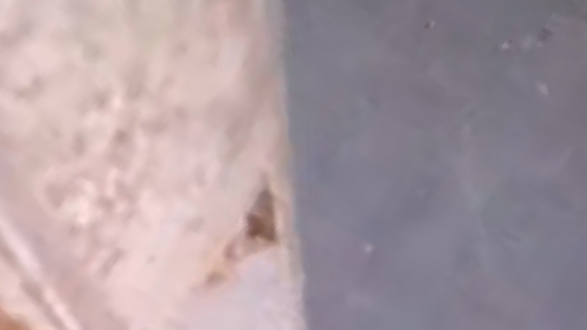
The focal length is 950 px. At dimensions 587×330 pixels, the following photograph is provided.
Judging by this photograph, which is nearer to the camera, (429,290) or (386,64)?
(429,290)

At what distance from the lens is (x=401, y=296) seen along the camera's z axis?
0.604m

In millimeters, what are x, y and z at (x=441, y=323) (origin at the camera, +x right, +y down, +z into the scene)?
(93, 100, 592)

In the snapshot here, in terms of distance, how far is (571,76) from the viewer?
69.0 centimetres

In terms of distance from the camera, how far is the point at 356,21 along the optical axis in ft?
2.328

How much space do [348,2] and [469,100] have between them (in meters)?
0.121

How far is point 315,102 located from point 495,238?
15.7 centimetres

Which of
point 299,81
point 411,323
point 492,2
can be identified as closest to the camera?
point 411,323

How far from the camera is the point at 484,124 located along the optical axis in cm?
66.9

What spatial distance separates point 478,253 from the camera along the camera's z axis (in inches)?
24.25

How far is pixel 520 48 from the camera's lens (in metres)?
0.710

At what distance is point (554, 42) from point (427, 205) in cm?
17.8

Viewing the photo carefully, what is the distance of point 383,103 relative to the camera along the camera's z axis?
0.677 meters

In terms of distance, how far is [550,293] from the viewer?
595 mm

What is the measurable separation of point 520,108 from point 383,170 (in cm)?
11.3

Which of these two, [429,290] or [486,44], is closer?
[429,290]

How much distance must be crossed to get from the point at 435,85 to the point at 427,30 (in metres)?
0.052

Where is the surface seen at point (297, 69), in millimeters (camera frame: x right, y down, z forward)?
(4, -68, 678)

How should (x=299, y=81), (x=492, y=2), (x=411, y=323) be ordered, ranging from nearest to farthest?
(x=411, y=323)
(x=299, y=81)
(x=492, y=2)

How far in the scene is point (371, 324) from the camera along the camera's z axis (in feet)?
1.953

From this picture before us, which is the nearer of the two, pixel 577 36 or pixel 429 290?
pixel 429 290

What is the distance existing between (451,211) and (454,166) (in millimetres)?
36

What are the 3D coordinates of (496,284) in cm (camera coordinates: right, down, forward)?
(13.1, 7.7, 60.2)
